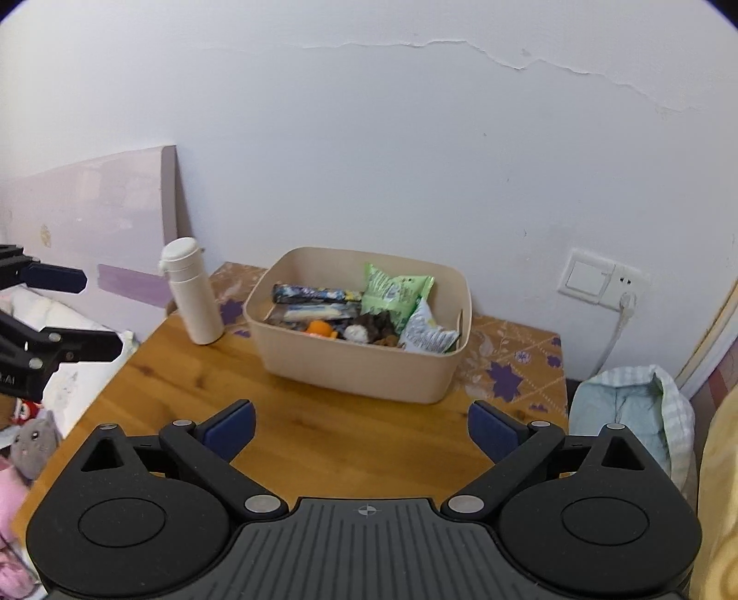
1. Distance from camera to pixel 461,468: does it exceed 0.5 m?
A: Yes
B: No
B
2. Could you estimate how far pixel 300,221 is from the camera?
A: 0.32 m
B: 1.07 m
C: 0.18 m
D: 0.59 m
D
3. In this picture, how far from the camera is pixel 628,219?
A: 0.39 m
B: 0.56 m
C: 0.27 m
A
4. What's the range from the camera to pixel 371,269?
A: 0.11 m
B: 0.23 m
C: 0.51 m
C
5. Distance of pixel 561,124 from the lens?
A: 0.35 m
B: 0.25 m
A
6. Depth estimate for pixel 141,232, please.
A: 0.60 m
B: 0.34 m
A
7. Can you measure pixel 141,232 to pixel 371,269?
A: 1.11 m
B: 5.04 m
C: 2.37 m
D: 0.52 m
D
